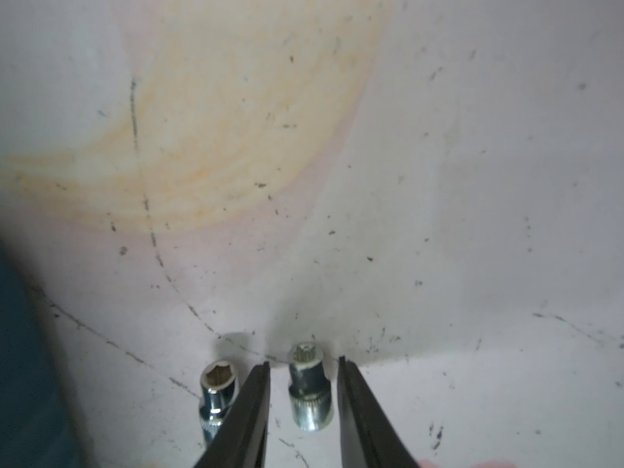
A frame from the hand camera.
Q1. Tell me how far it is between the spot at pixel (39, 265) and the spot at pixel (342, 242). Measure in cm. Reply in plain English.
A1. As the crow flies, the spot at pixel (39, 265) to the spot at pixel (342, 242) is 10.7 cm.

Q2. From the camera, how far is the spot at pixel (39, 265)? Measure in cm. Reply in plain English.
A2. In this image, the depth of the spot at pixel (39, 265) is roughly 8.9 cm.

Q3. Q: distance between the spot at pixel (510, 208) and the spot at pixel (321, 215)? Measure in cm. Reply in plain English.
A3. distance from the spot at pixel (510, 208) to the spot at pixel (321, 215) is roughly 6.0 cm

